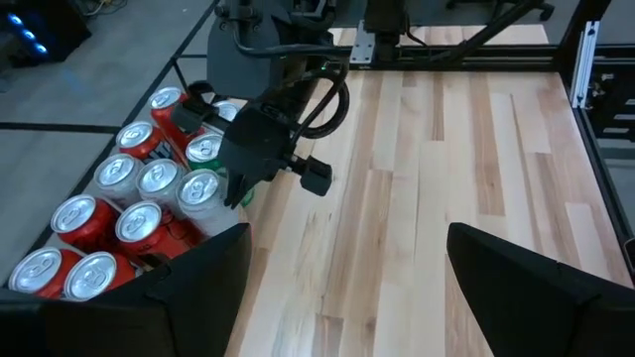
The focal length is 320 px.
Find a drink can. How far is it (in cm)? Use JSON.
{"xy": [155, 239], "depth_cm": 36.5}
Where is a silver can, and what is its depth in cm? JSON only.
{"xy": [120, 168], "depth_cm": 42.7}
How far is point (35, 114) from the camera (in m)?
2.232
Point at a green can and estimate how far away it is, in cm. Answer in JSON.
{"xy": [201, 152], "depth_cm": 42.2}
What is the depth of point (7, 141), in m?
2.095
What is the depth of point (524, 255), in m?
0.079
